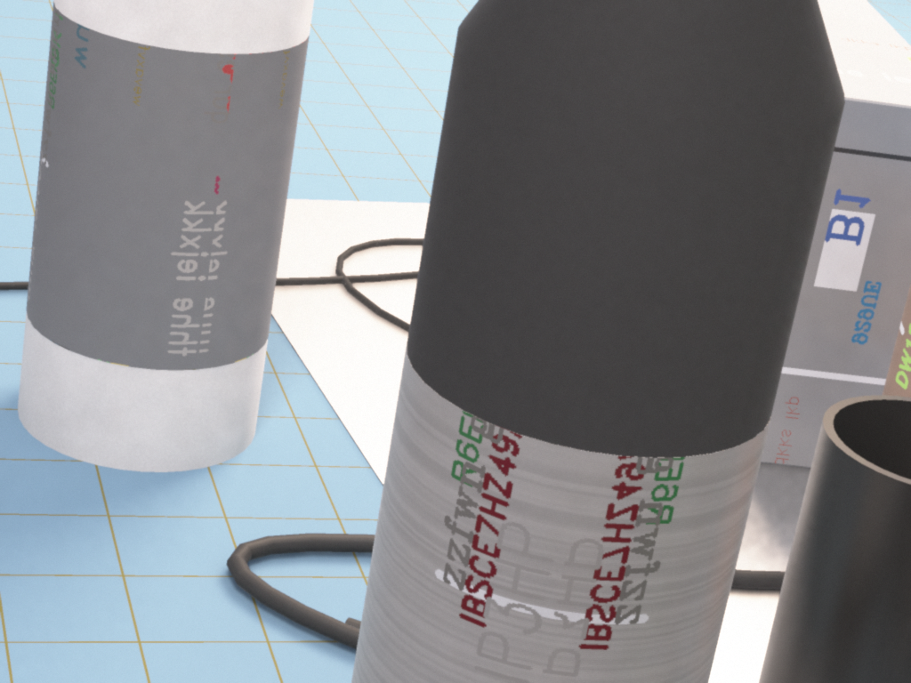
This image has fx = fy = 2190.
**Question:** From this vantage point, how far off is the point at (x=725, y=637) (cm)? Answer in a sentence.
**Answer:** The z-distance from the camera to the point at (x=725, y=637) is 73.0 cm.

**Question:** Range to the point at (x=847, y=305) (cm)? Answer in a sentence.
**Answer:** The distance between the lens and the point at (x=847, y=305) is 83.9 cm.

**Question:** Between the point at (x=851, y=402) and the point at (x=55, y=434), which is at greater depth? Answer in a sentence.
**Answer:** Between the point at (x=851, y=402) and the point at (x=55, y=434), the greater distance from the camera belongs to the point at (x=55, y=434).

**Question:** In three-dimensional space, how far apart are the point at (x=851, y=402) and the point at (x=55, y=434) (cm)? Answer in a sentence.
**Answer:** The point at (x=55, y=434) lies at a distance from the point at (x=851, y=402) of about 28.9 cm.

